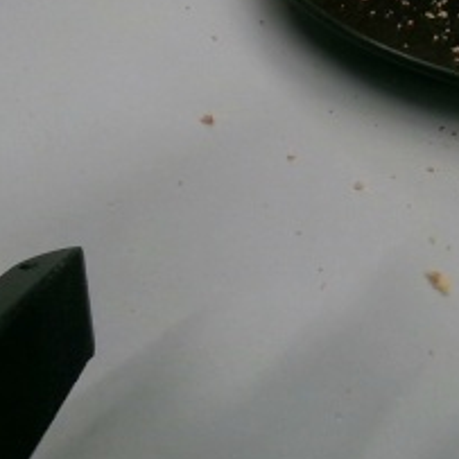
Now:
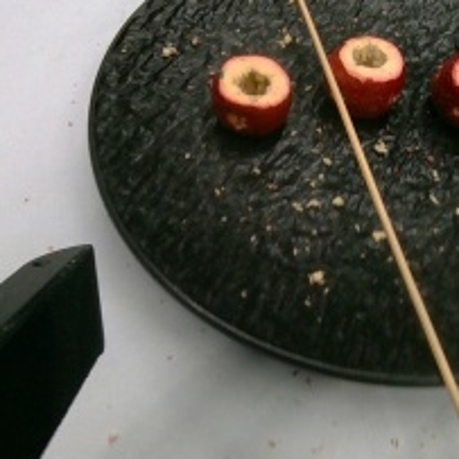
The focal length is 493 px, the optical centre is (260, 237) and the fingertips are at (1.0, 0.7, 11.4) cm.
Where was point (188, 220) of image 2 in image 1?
[344, 6]
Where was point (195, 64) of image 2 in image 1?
out of view
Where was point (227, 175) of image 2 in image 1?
out of view
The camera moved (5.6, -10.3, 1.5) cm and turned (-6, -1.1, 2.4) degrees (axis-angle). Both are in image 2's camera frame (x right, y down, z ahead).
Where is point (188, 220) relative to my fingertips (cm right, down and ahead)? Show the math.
Match in image 1: (344, 6)
Lens distortion: small
Without the rotation = (344, 6) rotated by (6, 1.1, -2.4) degrees = (347, -65)
Shift in y = -65 - 220 = -285 px
Pixels from centre = -65 - 237 = -302 px
Depth = (focal length × move down - pixels from centre × move ahead) / shift = (493 × (-10.3) - (-302) × 1.5) / (-285) = (-5077.9 - (-453)) / (-285) = -4624.9 / (-285) = 16.2 cm
Right of the camera = (x - centre x) × depth / focal length = (188 - 260) × 16.2 / 493 = -2.4 cm
Down from the camera = (y - centre y) × depth / focal length = (220 - 237) × 16.2 / 493 = -0.6 cm
Offset = (right, down, depth) - fingertips = (-2.4, -0.6, 16.2) - (1.0, 0.7, 11.4) = (-3.4, -1.3, 4.8) cm
Would the fingertips close on that exact spot? no
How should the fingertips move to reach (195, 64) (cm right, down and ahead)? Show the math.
Match in image 1: out of view, so can't triangulate
Estimated depth ≈ 19.9 cm
Right of the camera = (x - centre x) × depth / focal length = (195 - 260) × 19.9 / 493 = -2.6 cm
Down from the camera = (y - centre y) × depth / focal length = (64 - 237) × 19.9 / 493 = -7.0 cm
Offset = (right, down, depth) - fingertips = (-2.6, -7.0, 19.9) - (1.0, 0.7, 11.4) = (-3.6, -7.7, 8.5) cm
Would the fingertips close on that exact spot? no
